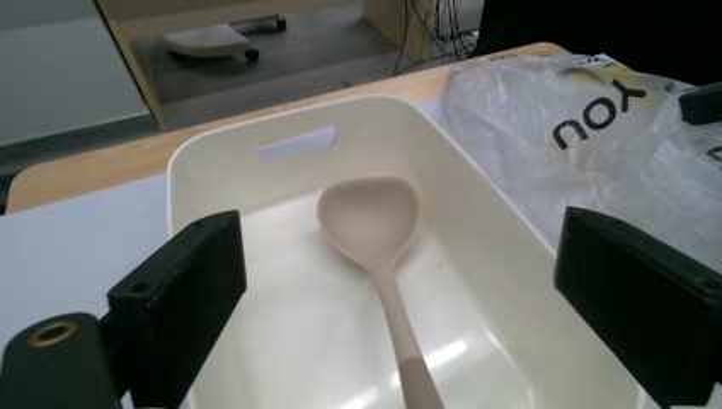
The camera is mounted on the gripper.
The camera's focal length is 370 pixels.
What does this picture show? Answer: A beige spoon lies in an off-white tray on a table, seen between two black gripper jaws, with a crumpled plastic bag beside the tray.
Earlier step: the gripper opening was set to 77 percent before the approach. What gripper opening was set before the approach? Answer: The gripper opening was set to 77 percent.
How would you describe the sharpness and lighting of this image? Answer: Slightly soft, with dim indoor lighting
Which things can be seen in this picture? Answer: A beige spoon, an off-white tray, a clear plastic bag with dark lettering, black gripper jaws, a table and some cables are in view.
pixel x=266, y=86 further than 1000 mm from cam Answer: yes
